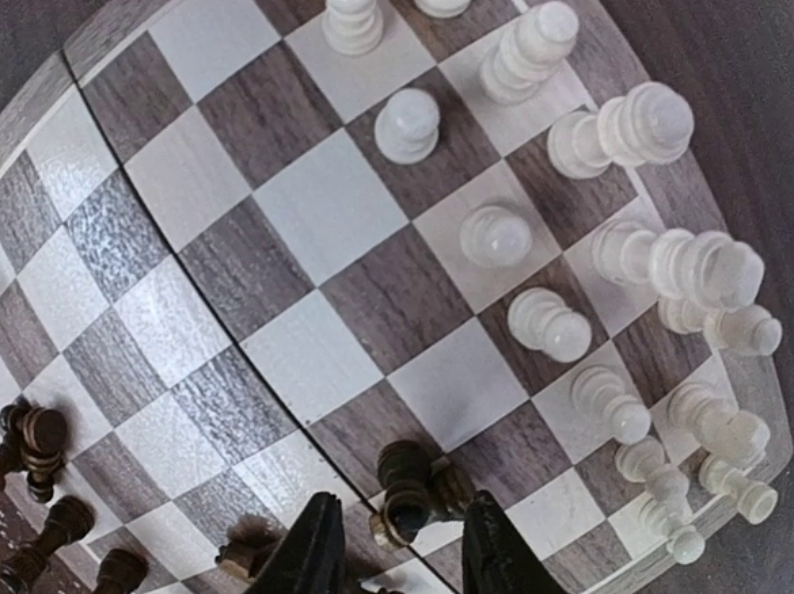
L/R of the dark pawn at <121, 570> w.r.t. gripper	left
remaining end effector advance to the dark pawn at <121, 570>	0.5 centimeters
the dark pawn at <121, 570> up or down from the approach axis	down
